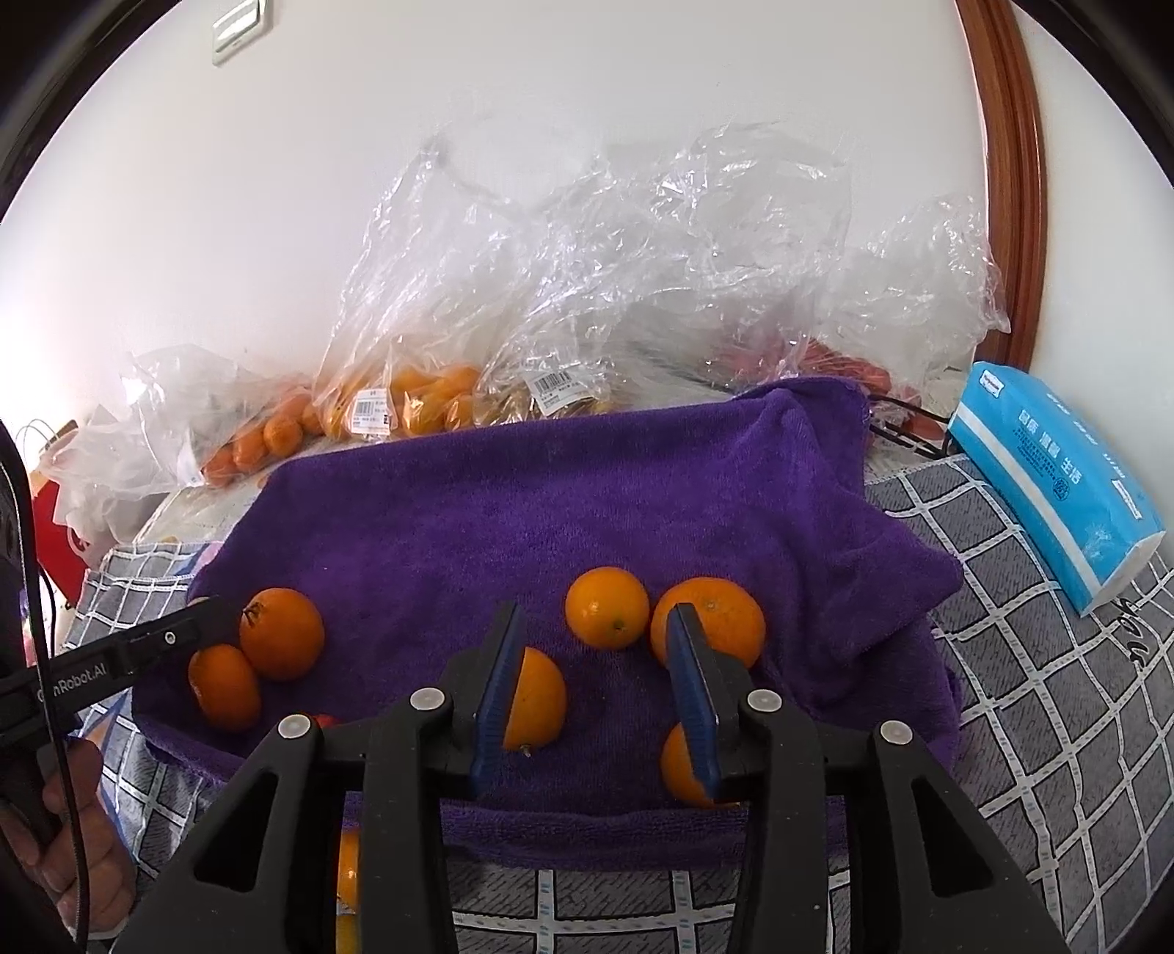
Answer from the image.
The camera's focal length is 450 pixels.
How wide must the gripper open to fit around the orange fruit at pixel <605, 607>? 3.1 cm
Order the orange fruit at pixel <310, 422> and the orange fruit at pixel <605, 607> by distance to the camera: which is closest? the orange fruit at pixel <605, 607>
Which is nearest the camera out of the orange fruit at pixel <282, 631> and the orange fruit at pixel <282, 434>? the orange fruit at pixel <282, 631>
